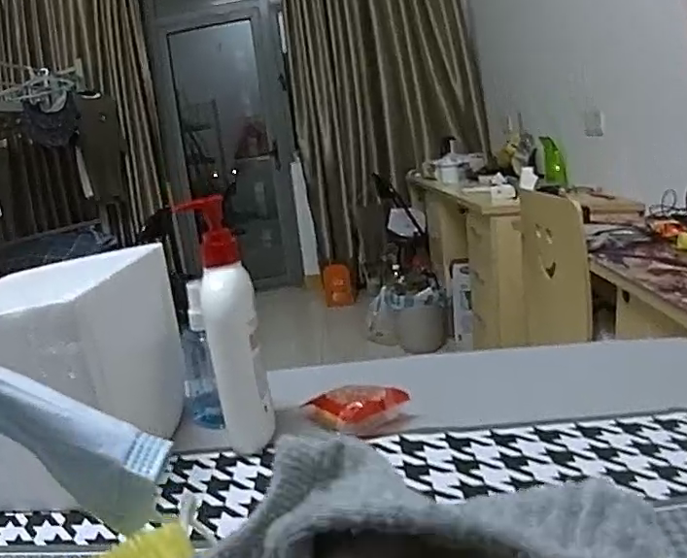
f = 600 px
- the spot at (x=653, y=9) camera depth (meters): 1.56
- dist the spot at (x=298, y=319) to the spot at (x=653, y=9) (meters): 2.46
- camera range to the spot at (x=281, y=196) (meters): 4.08
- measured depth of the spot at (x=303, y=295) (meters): 3.95
